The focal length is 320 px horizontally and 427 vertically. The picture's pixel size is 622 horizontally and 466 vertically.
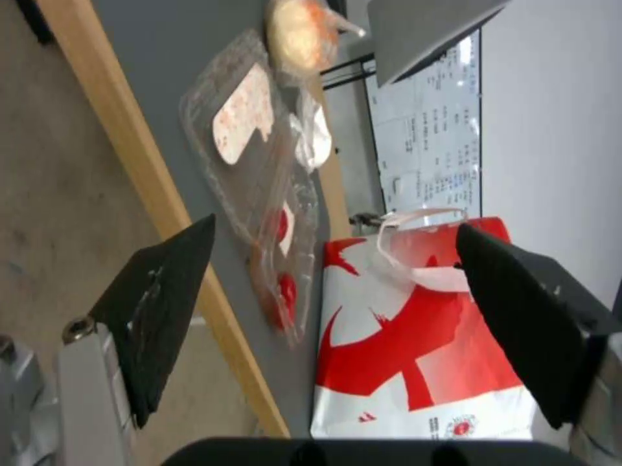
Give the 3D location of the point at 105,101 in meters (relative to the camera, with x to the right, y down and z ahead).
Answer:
(-0.106, -0.051, 0.164)

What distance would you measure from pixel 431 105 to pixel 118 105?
279.3cm

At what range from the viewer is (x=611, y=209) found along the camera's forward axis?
8.891 feet

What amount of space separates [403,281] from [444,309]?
0.228 ft

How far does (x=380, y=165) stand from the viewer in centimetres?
292.9

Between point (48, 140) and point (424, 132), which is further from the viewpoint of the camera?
point (424, 132)

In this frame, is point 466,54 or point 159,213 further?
point 466,54

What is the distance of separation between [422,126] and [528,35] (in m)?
0.853

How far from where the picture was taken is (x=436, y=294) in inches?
15.82

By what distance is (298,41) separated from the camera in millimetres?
372

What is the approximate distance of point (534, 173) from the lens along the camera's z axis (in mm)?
2679

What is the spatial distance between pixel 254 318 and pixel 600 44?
3.069 metres

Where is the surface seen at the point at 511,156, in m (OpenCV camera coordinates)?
(1.726, -0.473, 2.652)

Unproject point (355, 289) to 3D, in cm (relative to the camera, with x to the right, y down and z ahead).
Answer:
(7.2, 6.8, 48.6)

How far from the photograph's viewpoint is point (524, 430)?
367 millimetres

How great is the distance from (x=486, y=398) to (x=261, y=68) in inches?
14.76

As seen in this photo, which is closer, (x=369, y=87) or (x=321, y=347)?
(x=321, y=347)

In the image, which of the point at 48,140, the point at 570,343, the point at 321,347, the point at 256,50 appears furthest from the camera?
the point at 48,140

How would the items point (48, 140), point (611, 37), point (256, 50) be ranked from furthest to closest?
1. point (611, 37)
2. point (48, 140)
3. point (256, 50)

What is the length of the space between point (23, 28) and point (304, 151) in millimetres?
968

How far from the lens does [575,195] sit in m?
2.711

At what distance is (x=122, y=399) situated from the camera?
66 mm

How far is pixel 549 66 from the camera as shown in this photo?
232.5 centimetres
